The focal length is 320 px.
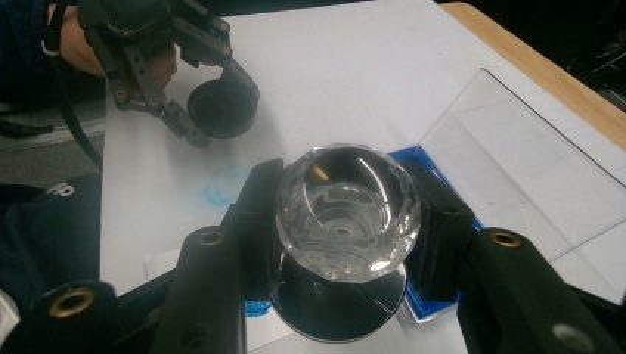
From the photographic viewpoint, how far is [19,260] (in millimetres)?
256

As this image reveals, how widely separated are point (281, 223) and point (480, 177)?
0.900 feet

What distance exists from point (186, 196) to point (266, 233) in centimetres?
21.5

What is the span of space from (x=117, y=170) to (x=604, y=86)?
2048 millimetres

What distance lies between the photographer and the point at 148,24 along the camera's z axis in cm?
23.5

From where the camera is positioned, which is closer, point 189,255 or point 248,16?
point 189,255

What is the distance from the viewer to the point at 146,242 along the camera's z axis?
9.51 inches

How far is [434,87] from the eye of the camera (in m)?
0.383

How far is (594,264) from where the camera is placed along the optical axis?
9.92 inches

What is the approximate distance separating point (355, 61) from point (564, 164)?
0.868 feet

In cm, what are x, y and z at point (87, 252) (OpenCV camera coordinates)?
(-18.3, 6.2, 26.0)

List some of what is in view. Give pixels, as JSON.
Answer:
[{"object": "faceted clear stamp", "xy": [347, 211]}]

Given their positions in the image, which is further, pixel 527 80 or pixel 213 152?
pixel 527 80

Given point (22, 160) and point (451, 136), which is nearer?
point (451, 136)

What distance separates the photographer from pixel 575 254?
10.13 inches

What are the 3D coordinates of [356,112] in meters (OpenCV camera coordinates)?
(0.048, -0.069, 0.346)

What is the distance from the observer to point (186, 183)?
0.277m

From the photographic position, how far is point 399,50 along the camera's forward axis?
1.406 ft
